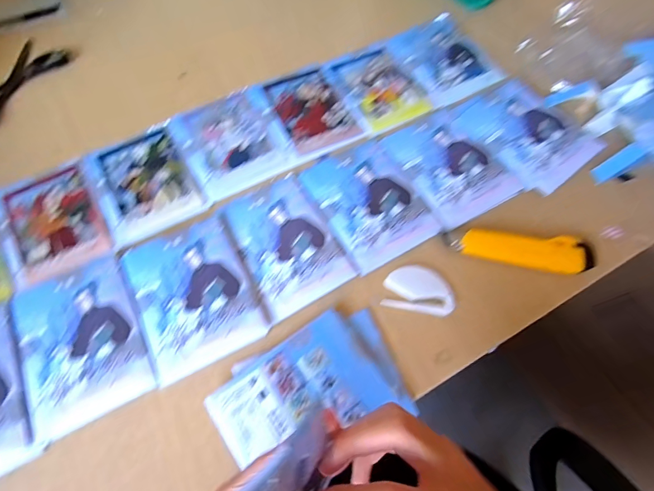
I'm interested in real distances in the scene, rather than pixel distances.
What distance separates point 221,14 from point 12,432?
57.2cm

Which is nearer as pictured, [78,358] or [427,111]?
[78,358]

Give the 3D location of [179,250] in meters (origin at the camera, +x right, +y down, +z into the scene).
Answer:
(-0.155, 0.005, 0.392)

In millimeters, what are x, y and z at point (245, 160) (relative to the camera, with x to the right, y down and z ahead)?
(-99, -103, 452)

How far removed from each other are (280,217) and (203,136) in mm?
153

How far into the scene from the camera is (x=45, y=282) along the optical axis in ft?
1.259

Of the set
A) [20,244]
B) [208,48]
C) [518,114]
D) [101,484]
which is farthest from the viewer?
[208,48]

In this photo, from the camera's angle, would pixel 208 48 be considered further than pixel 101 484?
Yes

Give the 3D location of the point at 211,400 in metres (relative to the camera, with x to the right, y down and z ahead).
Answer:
(-0.105, 0.141, 0.337)

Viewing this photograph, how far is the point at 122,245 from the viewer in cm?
40.2

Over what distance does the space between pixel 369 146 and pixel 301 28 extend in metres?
0.240

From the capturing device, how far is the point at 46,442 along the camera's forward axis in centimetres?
33.1

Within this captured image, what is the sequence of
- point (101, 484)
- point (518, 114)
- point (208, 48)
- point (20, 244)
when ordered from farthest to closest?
point (208, 48) → point (518, 114) → point (20, 244) → point (101, 484)

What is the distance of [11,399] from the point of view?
1.102 feet

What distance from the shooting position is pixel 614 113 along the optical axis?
44.3 cm

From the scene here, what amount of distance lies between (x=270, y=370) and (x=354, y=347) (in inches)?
3.23

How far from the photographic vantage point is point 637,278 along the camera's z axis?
56.5cm

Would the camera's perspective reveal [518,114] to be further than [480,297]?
Yes

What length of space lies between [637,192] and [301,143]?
39.1 centimetres

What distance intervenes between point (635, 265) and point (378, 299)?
1.459 feet

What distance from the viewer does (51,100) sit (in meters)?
0.478

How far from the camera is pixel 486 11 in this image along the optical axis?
0.560 m

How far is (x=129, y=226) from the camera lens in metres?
0.412
